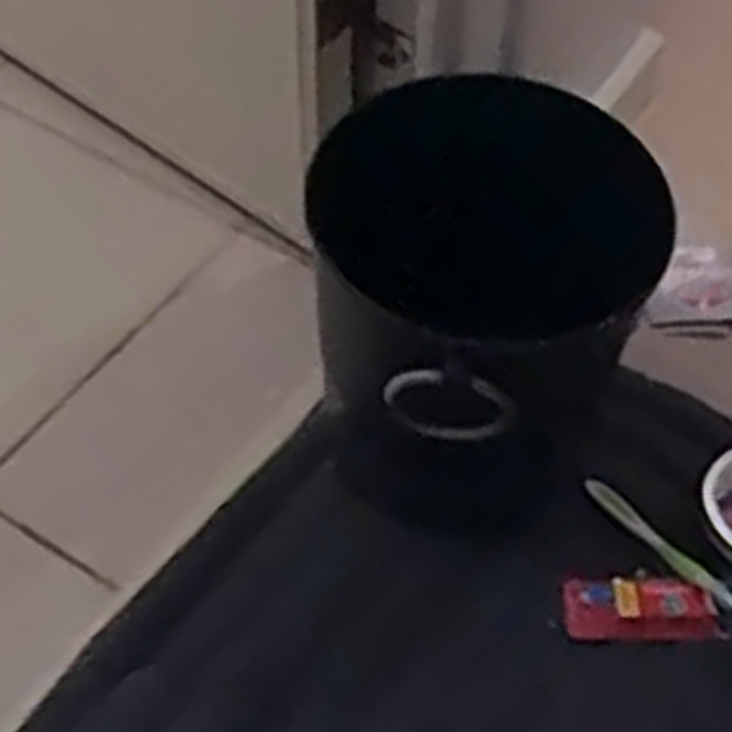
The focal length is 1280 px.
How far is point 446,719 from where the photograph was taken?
80.2 centimetres

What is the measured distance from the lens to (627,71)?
107.7cm

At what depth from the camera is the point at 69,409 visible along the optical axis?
100.0 cm

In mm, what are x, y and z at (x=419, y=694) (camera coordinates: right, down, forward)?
(34, 204, 814)

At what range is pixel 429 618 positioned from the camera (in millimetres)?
839

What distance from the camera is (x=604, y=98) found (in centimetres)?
106.0

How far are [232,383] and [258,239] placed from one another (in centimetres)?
13.4

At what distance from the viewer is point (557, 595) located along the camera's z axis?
0.842 m

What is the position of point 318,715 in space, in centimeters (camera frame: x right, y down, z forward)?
(-2.8, 21.3, 80.5)

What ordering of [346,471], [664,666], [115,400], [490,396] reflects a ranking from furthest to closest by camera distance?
[115,400], [346,471], [664,666], [490,396]

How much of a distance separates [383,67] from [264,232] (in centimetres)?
22.1

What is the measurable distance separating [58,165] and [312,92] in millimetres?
543

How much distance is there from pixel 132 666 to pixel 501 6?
0.470 metres

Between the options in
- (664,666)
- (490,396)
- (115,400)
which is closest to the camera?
(490,396)

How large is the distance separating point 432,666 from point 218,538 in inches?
6.48

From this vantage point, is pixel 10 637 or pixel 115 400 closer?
pixel 10 637

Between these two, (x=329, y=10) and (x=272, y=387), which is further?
(x=272, y=387)

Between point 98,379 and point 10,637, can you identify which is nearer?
point 10,637

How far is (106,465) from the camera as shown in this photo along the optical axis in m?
0.988

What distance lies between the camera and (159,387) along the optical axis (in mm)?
1021

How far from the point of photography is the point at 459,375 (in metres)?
0.689

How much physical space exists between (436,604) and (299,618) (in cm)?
8.9

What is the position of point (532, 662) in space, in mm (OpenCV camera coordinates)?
(106, 188, 821)
